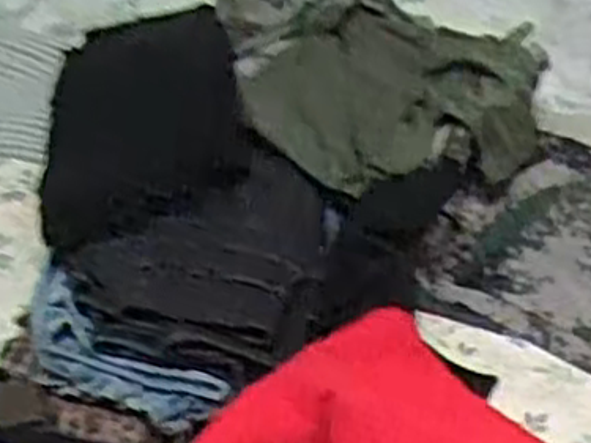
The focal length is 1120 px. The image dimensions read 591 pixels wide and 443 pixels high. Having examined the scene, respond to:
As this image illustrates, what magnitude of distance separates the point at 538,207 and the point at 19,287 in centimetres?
52.9

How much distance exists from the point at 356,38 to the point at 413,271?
32.8 centimetres

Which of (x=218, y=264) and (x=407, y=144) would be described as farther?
(x=407, y=144)

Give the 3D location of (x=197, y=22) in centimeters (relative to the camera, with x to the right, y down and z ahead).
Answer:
(-12.1, -24.6, 138.8)

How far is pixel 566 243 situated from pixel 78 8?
73.4 centimetres

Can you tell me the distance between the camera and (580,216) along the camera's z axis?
3.729 feet

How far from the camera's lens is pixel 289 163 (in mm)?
1130

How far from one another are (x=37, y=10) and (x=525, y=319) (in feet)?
2.66

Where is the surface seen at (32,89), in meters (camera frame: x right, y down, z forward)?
(-0.305, -0.154, 1.304)

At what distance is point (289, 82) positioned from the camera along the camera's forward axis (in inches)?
47.02

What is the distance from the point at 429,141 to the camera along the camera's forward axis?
1.12 metres

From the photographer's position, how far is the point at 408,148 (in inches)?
44.04

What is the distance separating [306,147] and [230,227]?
13.1cm

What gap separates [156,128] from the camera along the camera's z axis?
46.33 inches

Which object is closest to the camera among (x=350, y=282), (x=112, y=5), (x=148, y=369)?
(x=148, y=369)

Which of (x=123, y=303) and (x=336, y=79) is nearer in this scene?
(x=123, y=303)

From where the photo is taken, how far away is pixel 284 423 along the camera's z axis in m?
0.80

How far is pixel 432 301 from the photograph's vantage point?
1.09 meters

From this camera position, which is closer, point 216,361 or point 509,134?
point 216,361

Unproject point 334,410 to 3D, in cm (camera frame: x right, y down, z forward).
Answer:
(2.9, 13.7, 81.4)

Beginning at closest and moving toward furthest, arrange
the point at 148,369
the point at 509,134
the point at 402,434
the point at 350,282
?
the point at 402,434 < the point at 148,369 < the point at 350,282 < the point at 509,134

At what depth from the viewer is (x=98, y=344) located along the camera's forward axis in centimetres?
93.8

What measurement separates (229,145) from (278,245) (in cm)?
14.3
